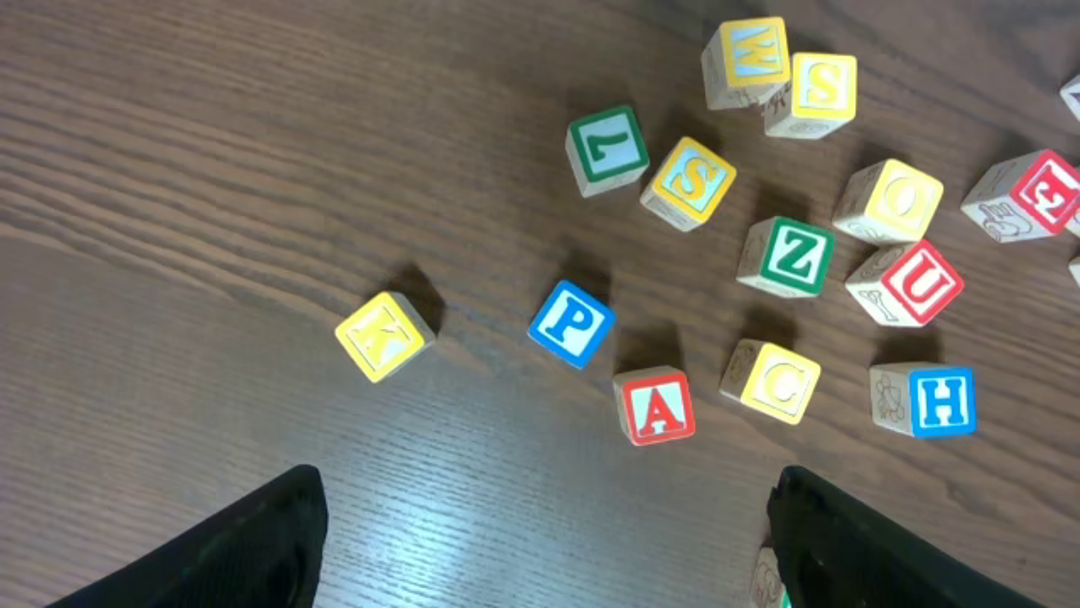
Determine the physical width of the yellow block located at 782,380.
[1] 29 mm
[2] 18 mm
1
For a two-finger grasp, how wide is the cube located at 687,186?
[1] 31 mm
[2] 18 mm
1
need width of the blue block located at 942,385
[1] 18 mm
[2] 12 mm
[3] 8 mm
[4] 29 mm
4
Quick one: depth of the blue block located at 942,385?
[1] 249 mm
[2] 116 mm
1
